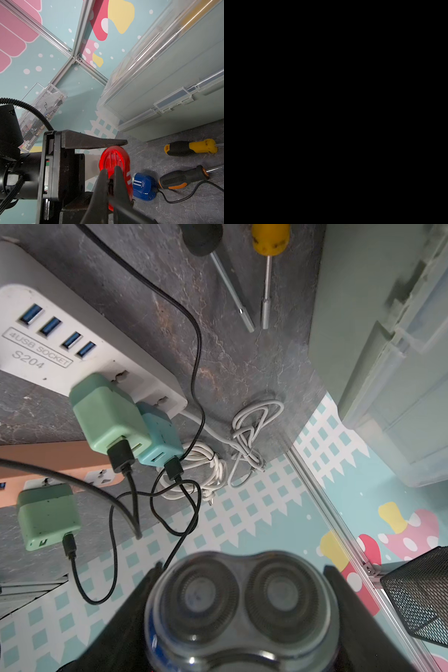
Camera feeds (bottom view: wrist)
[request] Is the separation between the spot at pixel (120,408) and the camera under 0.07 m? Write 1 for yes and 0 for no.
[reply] 0
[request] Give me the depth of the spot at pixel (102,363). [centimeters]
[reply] 16.9 cm
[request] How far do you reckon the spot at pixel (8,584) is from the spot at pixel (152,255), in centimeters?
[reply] 61.2 cm
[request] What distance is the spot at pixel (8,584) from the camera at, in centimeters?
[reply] 50.5 cm
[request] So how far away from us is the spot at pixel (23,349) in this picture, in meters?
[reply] 0.139 m
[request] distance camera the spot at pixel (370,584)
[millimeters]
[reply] 712 mm
